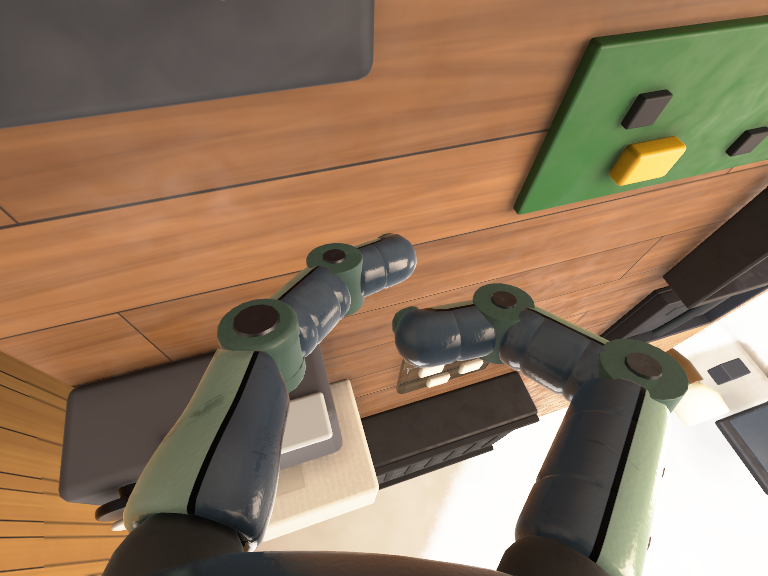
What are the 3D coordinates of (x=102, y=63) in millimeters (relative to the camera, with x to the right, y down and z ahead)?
(-117, -94, 165)

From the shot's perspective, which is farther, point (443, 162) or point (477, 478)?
point (477, 478)

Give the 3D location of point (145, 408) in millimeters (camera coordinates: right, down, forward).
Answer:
(-275, 139, 456)

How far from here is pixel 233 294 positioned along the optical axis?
420 millimetres

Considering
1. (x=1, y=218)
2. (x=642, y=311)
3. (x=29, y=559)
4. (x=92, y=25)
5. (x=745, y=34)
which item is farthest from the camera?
(x=29, y=559)

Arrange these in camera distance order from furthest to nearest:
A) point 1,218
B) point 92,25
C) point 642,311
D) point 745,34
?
point 642,311, point 745,34, point 1,218, point 92,25

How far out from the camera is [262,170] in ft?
0.986

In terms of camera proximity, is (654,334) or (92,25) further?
(654,334)

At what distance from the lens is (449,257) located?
49.3 cm

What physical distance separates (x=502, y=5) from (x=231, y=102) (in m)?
0.183

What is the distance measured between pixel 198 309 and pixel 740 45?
547mm

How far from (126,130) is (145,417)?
33.9cm

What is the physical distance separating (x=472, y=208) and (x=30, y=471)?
60.66 inches

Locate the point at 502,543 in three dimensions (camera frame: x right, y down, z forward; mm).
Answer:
(798, 1720, 2666)

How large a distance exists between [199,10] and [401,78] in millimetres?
145

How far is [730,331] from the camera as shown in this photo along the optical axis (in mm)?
3594

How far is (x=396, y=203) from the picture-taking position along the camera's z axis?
0.379 meters

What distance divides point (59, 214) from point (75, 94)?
0.147 meters

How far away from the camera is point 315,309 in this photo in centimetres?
7.0

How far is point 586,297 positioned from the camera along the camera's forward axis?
2.574ft

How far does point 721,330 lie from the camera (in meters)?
3.609

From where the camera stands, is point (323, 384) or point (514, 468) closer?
point (323, 384)

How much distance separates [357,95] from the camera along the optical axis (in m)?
0.273
